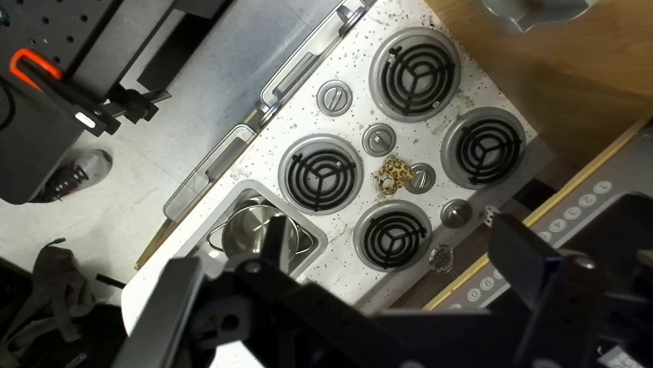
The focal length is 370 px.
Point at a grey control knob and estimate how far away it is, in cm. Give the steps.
Pixel: (423, 179)
Edges: (417, 193), (426, 163)
Size in pixels = sqrt((426 - 417)**2 + (193 - 163)**2) = 31 px
True size ~ 5.1 cm
Depth = focal length * true size / size in pixels = 370 * 5.1 / 31 = 60.9 cm
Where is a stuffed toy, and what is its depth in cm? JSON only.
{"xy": [391, 175], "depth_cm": 59.8}
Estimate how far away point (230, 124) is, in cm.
111.9
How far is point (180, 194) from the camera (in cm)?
72.3
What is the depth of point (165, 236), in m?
0.630
